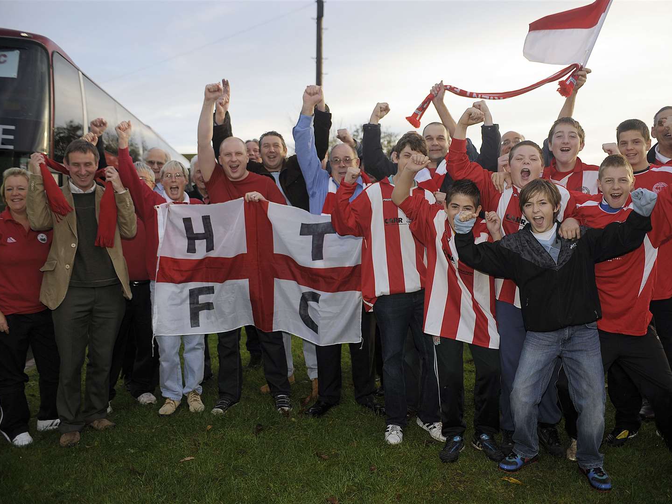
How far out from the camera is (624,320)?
142 inches

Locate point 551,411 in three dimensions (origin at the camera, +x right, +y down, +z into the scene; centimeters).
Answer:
(171, 127, 414)

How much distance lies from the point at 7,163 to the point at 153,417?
16.3 ft

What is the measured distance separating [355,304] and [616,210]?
2327 mm

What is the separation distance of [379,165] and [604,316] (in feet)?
8.44

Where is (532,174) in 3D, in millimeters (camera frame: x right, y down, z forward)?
(1523, -603, 4055)

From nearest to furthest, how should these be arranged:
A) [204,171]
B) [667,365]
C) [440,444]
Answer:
[667,365]
[440,444]
[204,171]

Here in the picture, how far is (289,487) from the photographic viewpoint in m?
3.68

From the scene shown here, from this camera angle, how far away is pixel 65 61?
336 inches

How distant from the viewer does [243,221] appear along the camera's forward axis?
5148mm

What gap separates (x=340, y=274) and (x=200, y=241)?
1412 millimetres

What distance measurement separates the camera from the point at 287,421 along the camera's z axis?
15.9 ft

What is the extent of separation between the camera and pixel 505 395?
4.12 metres

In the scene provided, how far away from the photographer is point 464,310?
13.3 feet

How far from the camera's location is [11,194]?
4.59m

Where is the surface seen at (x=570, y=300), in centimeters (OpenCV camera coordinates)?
(159, 33, 354)

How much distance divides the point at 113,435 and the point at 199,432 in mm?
742

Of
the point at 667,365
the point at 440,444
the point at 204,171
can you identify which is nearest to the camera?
the point at 667,365

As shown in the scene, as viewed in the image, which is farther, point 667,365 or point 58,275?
point 58,275

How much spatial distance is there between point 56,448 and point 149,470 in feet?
3.33

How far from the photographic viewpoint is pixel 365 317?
5009 millimetres

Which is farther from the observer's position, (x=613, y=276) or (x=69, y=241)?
(x=69, y=241)

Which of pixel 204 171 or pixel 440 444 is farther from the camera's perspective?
pixel 204 171
